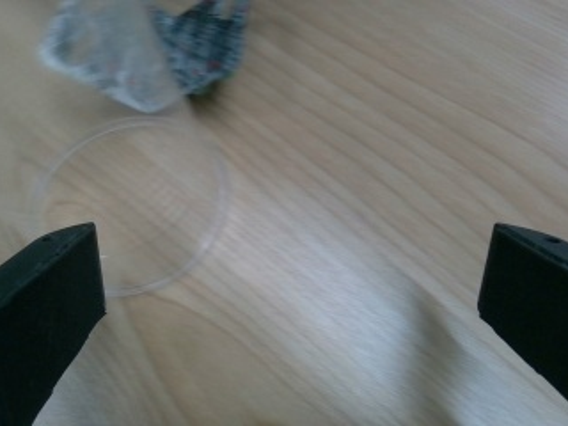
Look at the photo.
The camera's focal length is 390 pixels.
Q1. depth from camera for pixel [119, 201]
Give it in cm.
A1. 13.3 centimetres or so.

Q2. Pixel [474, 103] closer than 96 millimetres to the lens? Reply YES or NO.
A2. NO

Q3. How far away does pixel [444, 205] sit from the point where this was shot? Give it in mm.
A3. Depth: 134 millimetres.

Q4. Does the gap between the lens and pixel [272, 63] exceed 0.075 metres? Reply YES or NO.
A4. YES

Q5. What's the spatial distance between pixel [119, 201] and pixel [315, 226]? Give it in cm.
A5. Estimated: 6.9 centimetres.

